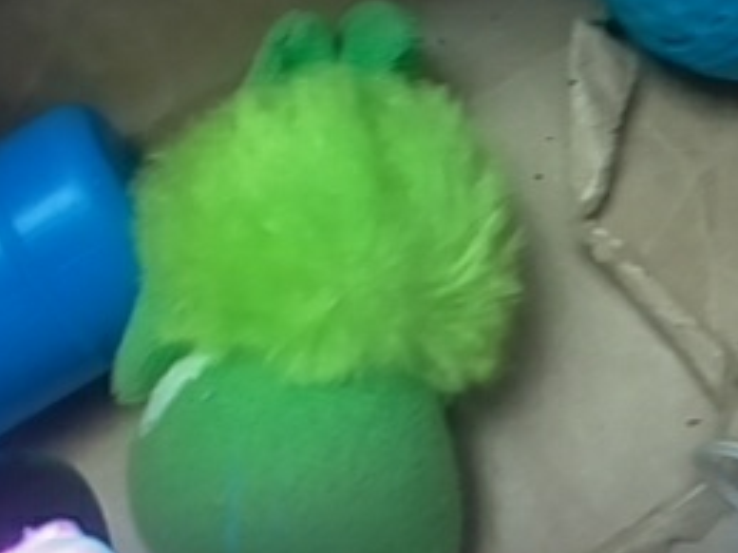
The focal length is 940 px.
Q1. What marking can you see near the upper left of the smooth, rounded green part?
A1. There is a whitish streak on it.

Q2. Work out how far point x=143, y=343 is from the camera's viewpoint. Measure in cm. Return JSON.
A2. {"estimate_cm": 10.5}

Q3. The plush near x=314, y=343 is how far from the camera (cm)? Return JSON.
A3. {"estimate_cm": 9.7}

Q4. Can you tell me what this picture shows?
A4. A green toy with a fluffy lime-coloured middle lies on a beige surface, with blue objects partly in view on either side.

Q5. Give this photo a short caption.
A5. Fuzzy green toy among blue objects

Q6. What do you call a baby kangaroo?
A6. A joey

